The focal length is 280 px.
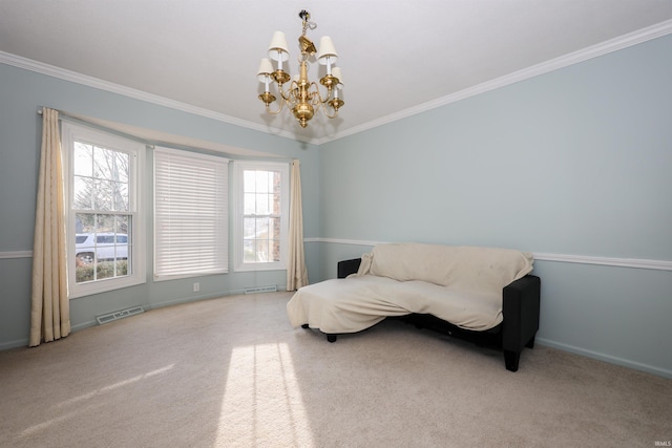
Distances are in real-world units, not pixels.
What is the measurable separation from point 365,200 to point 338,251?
1033 millimetres

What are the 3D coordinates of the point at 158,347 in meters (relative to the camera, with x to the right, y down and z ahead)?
(-1.65, 1.15, 2.55)

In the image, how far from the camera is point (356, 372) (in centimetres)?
213

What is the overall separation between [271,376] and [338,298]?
88cm

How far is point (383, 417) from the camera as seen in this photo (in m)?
1.65

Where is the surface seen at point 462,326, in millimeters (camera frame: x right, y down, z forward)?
(1065, 866, 2326)

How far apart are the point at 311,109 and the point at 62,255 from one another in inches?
112

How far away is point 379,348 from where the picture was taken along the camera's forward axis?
2.55m

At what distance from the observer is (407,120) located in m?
3.72

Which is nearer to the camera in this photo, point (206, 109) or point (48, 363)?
point (48, 363)

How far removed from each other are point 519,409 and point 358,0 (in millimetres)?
2852

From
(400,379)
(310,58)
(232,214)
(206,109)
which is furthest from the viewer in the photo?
(232,214)

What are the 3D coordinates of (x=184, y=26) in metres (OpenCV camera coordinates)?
(-1.17, -1.52, 2.13)

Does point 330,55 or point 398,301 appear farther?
point 398,301

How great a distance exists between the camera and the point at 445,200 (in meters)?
3.36

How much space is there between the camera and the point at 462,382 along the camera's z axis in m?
2.01

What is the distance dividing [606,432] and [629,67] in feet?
8.80

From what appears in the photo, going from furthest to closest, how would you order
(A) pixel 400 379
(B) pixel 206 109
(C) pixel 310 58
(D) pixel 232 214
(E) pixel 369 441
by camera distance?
(D) pixel 232 214
(B) pixel 206 109
(C) pixel 310 58
(A) pixel 400 379
(E) pixel 369 441

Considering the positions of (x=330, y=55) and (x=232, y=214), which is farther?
(x=232, y=214)

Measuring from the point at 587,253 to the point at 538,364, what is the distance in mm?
1061

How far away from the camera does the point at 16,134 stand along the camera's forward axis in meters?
2.55

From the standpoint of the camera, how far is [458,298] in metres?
2.49

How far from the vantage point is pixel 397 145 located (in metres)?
3.85
